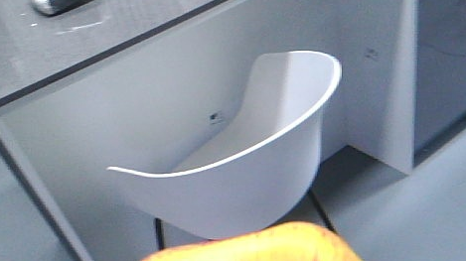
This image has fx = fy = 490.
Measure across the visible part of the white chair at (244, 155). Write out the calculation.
True size ≈ 50.5 cm
Edges: (158, 219), (337, 88)
Size in pixels = √((337 - 158)² + (219 - 88)²) = 222 px
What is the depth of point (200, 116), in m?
1.504
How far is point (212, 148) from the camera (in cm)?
151.5
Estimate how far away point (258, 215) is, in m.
1.094
